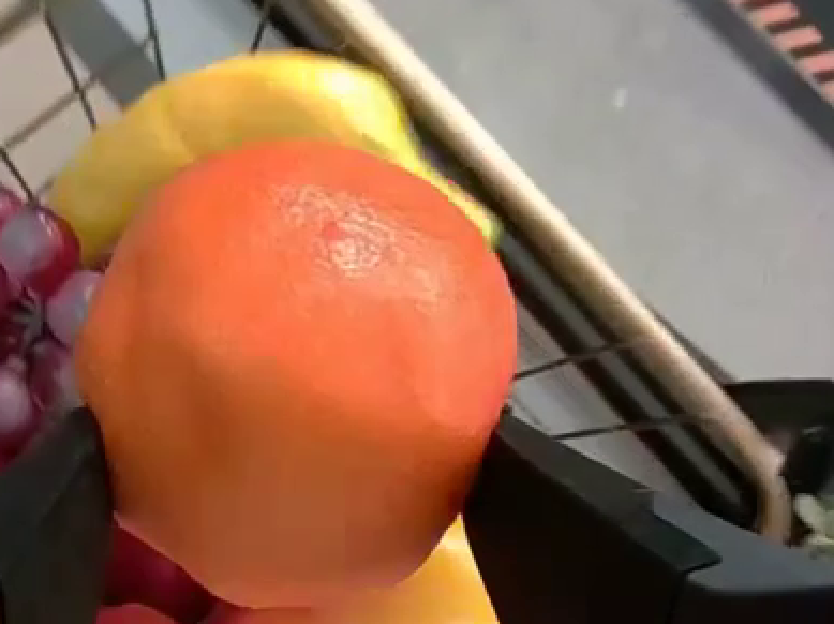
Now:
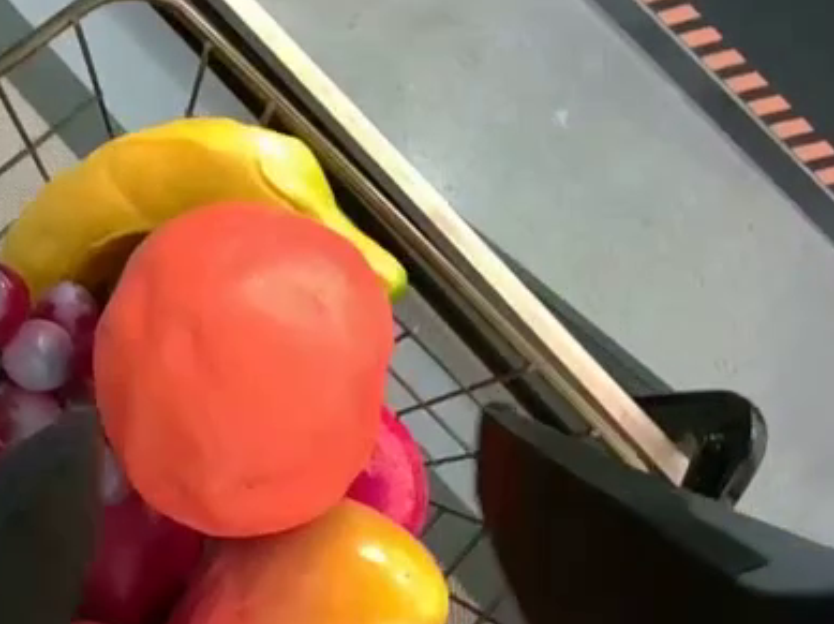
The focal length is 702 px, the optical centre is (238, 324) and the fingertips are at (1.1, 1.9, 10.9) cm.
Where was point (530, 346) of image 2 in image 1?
[610, 325]
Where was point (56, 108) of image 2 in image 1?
[106, 50]
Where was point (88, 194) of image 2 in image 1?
[142, 136]
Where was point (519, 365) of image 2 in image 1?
[596, 345]
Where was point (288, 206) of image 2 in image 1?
[365, 148]
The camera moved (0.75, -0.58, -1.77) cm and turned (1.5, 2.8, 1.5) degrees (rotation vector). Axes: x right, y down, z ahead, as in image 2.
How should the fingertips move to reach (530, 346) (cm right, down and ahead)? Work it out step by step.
Same point in image 1: (610, 325)
Lens distortion: small
With the camera's turn undone = (610, 325) rotated by (-1.5, -2.8, -1.5) degrees = (567, 334)
Parallax in x = 567 - 530 = 37 px
Pixels from centre = 567 - 238 = 329 px
Depth = (focal length × move right - pixels from centre × move ahead) / parallax = (702 × 0.75 - 329 × (-1.77)) / 37 = (526.5 - (-582.33)) / 37 = 1108.83 / 37 = 30.0 cm
Right of the camera = (x - centre x) × depth / focal length = (530 - 238) × 30.0 / 702 = 12.5 cm
Down from the camera = (y - centre y) × depth / focal length = (346 - 324) × 30.0 / 702 = 0.9 cm
Offset = (right, down, depth) - fingertips = (12.5, 0.9, 30.0) - (1.1, 1.9, 10.9) = (11.4, -1.0, 19.1) cm
Between the fingers? no
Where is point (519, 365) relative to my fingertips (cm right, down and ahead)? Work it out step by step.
Same point in image 1: (596, 345)
Lens distortion: small
With the camera's turn undone = (596, 345) rotated by (-1.5, -2.8, -1.5) degrees = (555, 354)
Parallax in x = 555 - 519 = 36 px
Pixels from centre = 555 - 238 = 317 px
Depth = (focal length × move right - pixels from centre × move ahead) / parallax = (702 × 0.75 - 317 × (-1.77)) / 36 = (526.5 - (-561.09)) / 36 = 1087.59 / 36 = 30.2 cm
Right of the camera = (x - centre x) × depth / focal length = (519 - 238) × 30.2 / 702 = 12.1 cm
Down from the camera = (y - centre y) × depth / focal length = (365 - 324) × 30.2 / 702 = 1.8 cm
Offset = (right, down, depth) - fingertips = (12.1, 1.8, 30.2) - (1.1, 1.9, 10.9) = (11.0, -0.1, 19.3) cm
Between the fingers? no
